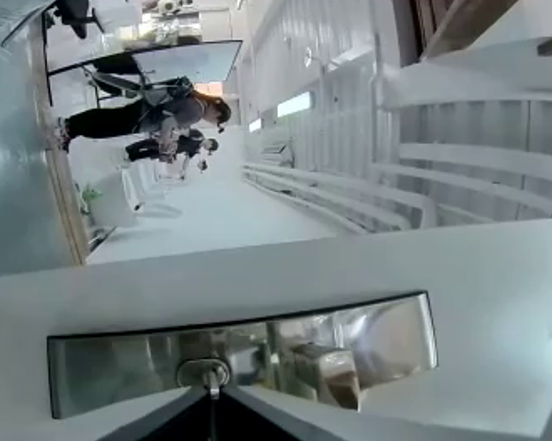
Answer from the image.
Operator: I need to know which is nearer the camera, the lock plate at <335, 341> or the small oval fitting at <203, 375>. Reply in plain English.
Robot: Of the lock plate at <335, 341> and the small oval fitting at <203, 375>, nearest the camera position is the small oval fitting.
